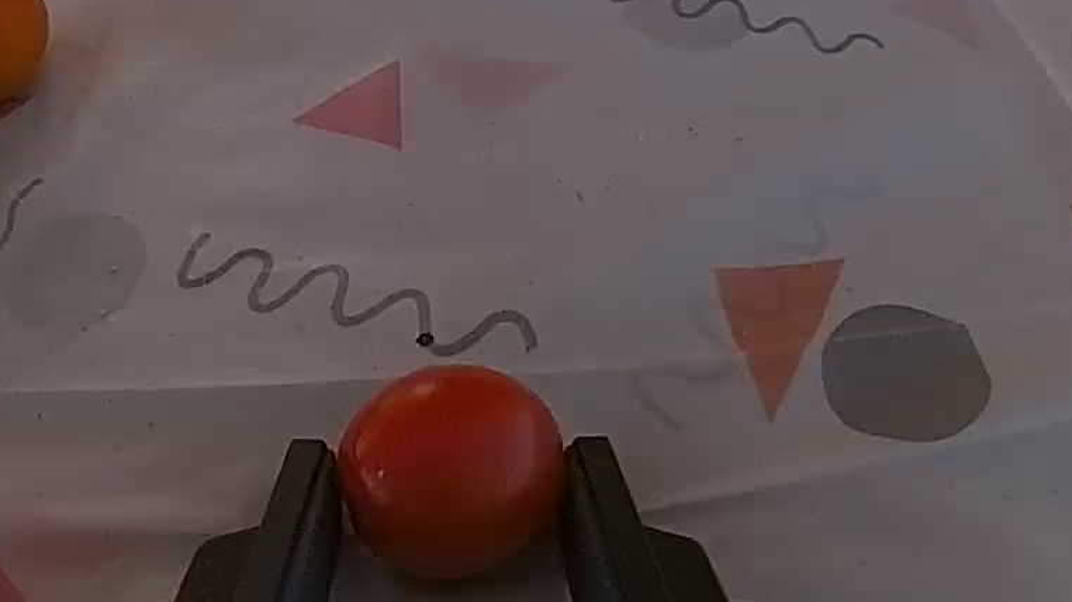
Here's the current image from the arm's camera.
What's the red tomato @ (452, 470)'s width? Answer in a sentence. The estimated width of the red tomato @ (452, 470) is 30mm.
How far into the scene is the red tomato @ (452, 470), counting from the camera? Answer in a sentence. Seen from the camera, the red tomato @ (452, 470) lies at a depth of 108mm.
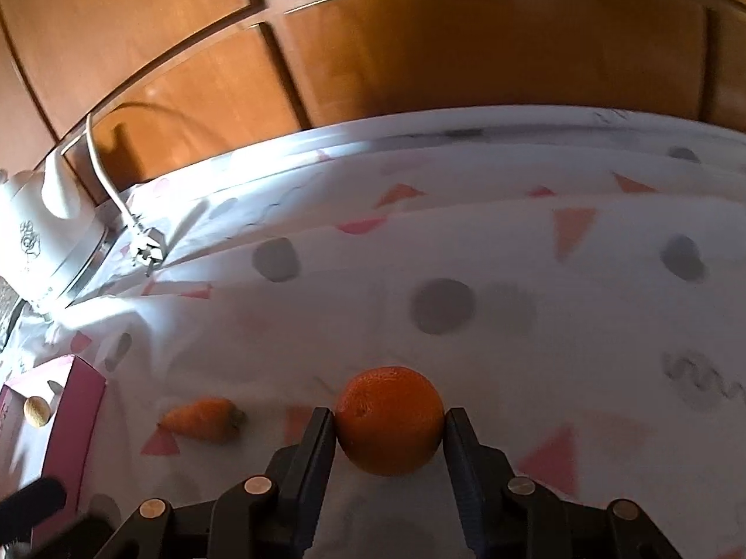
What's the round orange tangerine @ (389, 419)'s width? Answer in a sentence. The estimated width of the round orange tangerine @ (389, 419) is 36mm.
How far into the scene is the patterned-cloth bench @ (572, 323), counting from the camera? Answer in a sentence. Seen from the camera, the patterned-cloth bench @ (572, 323) lies at a depth of 146mm.
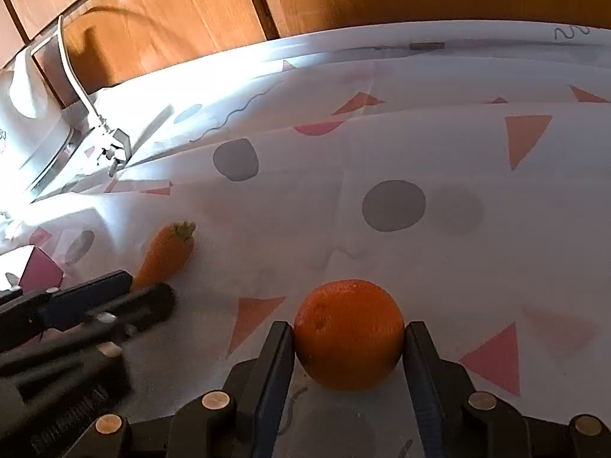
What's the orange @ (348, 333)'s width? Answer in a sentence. The estimated width of the orange @ (348, 333) is 34mm.
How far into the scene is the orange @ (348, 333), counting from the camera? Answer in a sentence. Seen from the camera, the orange @ (348, 333) lies at a depth of 107mm.
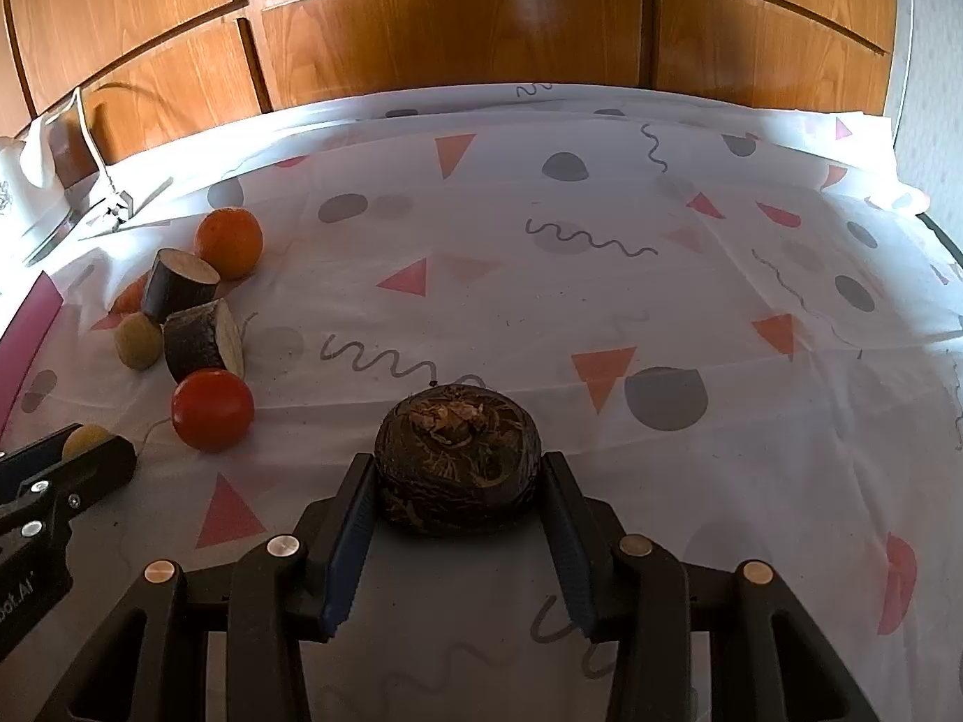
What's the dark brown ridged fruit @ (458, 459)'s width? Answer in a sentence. The estimated width of the dark brown ridged fruit @ (458, 459) is 44mm.
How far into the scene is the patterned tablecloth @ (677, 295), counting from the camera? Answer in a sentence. Seen from the camera, the patterned tablecloth @ (677, 295) lies at a depth of 168mm.
